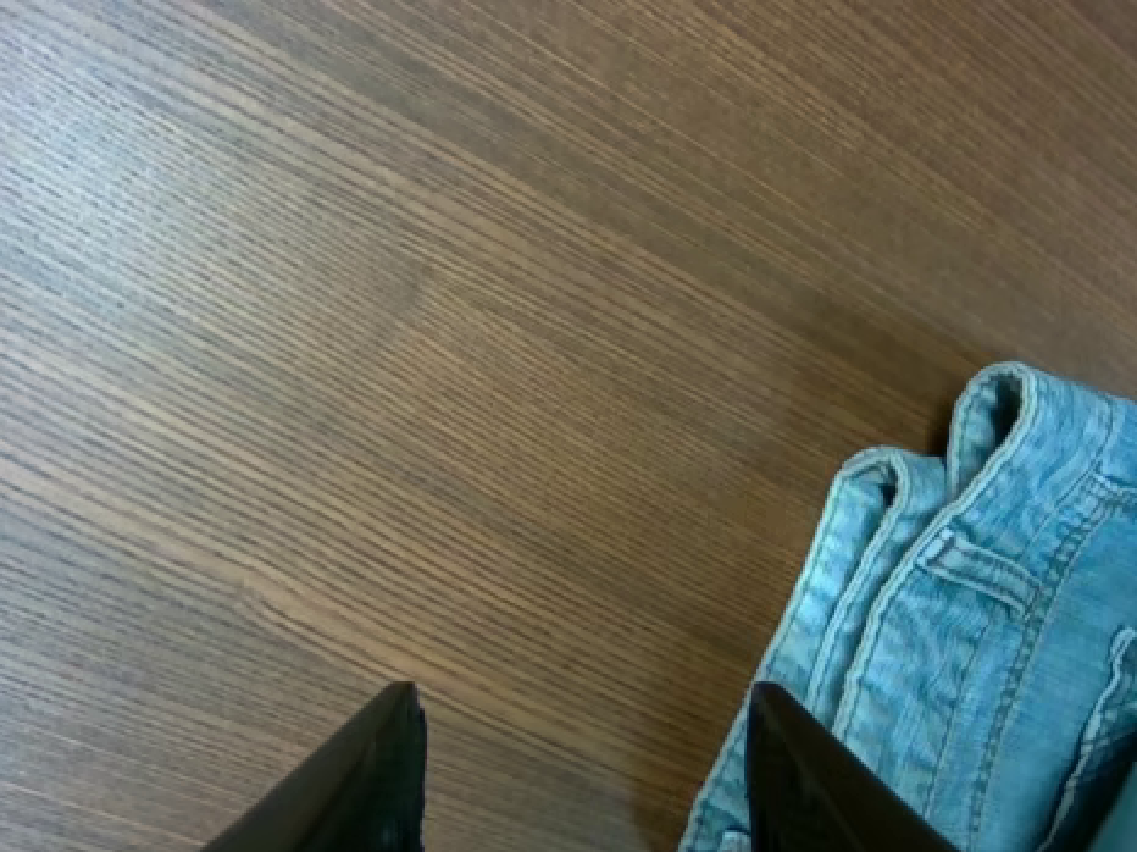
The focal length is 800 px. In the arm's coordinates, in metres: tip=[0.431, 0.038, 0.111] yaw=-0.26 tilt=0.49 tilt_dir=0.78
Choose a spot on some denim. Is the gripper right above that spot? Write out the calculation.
Denim: pixel (1043, 565)
Going straight down, the gripper lands at: (469, 547)
Gap right in the picture ≈ 0.163 m
Gap up in the picture ≈ -0.006 m
Picture right, in the arm's axes = (cos(yaw), sin(yaw)) = (cos(-0.26), sin(-0.26)) = (0.966, -0.257)
Picture up, in the arm's axes = (-sin(yaw), cos(yaw)) = (0.257, 0.966)
Move = gap right × picture right + gap up × picture up = 0.163 × (0.966, -0.257) + (-0.006) × (0.257, 0.966) = (0.156, -0.048) m
Goal = tip + move = (0.431, 0.038) + (0.156, -0.048) = (0.587, -0.010) m
Length of the move = √(0.156² + (-0.048)²) = 0.163 m
Lined up (within 0.02 m)? 0.163 ≥ 0.02, so no
